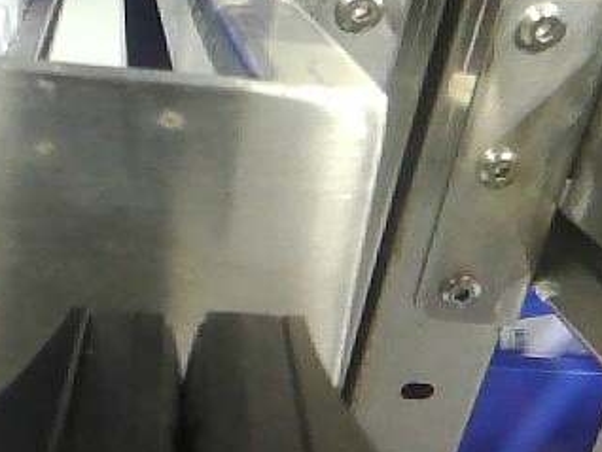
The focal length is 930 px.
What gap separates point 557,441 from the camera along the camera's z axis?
91.7cm

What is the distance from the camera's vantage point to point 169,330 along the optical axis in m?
0.115

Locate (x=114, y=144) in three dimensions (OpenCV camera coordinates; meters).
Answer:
(-0.026, -0.012, 0.130)

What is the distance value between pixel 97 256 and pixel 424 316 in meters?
0.230

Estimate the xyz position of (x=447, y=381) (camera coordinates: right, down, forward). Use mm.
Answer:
(54, 58, 367)

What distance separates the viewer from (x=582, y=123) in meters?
0.318

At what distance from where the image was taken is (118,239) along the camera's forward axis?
0.436ft

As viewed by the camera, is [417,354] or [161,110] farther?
[417,354]

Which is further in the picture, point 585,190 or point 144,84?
point 585,190

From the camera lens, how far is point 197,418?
90mm

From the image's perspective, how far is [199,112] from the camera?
131 mm

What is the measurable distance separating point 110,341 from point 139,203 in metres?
0.027

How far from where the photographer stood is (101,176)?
0.131 metres

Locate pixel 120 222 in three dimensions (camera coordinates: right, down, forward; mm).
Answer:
(-26, 0, 133)

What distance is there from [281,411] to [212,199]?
4.7 cm

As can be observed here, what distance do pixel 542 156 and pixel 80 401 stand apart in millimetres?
257

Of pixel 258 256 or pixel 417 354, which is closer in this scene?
pixel 258 256

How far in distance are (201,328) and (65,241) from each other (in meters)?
0.033

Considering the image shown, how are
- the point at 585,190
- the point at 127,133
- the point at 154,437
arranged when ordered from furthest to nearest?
the point at 585,190 > the point at 127,133 > the point at 154,437

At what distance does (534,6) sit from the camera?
263 mm

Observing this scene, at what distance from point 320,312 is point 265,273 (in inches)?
0.87

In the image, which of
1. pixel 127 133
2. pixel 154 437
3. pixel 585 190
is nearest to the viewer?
pixel 154 437

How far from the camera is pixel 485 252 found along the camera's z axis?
0.335 m
